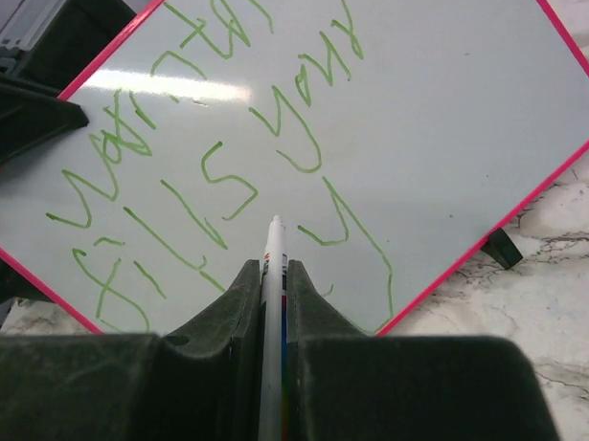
Question: For the log: distance between pixel (x=533, y=230) and the marker located at (x=274, y=240)?
A: 10.0 inches
B: 5.6 inches
C: 32.8 inches
D: 18.1 inches
Answer: A

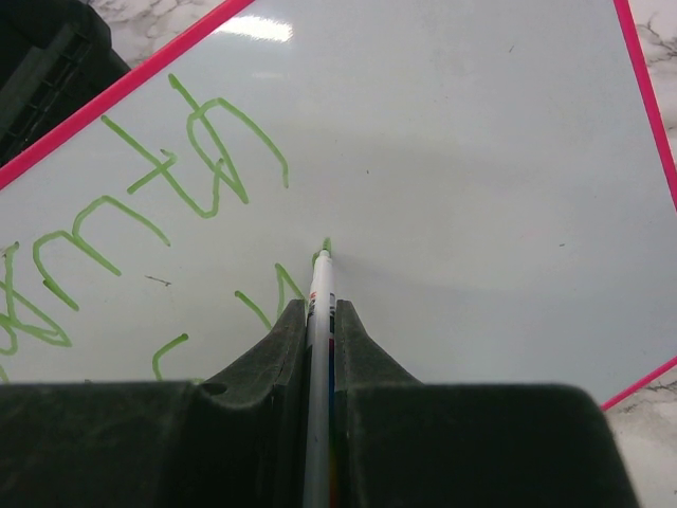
Question: For the log: distance between the white marker located at (x=321, y=291) and the fresh green stroke located at (x=326, y=246)?
A: 1.4 inches
B: 6.3 inches
C: 0.7 inches
D: 3.0 inches
Answer: A

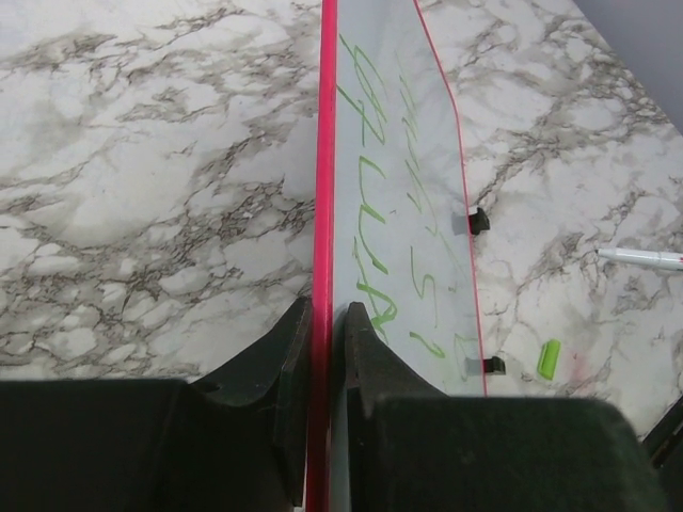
Question: For the log: distance between the whiteboard located at (x=400, y=213) and pixel (x=640, y=192)?
A: 9.0 inches
B: 19.7 inches
Answer: B

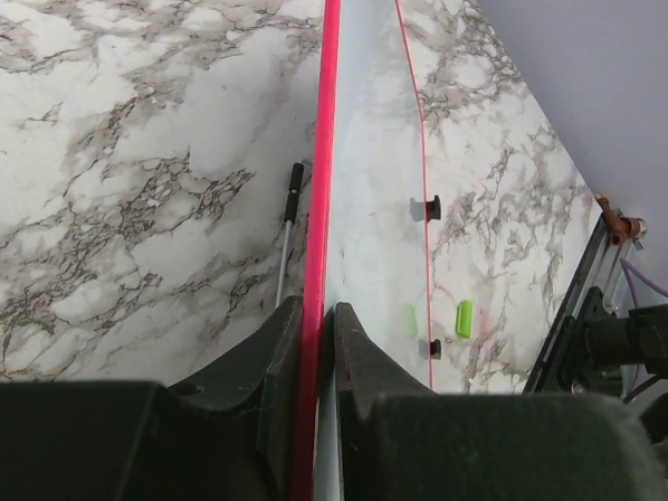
Question: For the log: distance between the board located at (x=364, y=209) and pixel (x=134, y=170)?
A: 2.0 inches
B: 4.0 inches
C: 8.1 inches
Answer: C

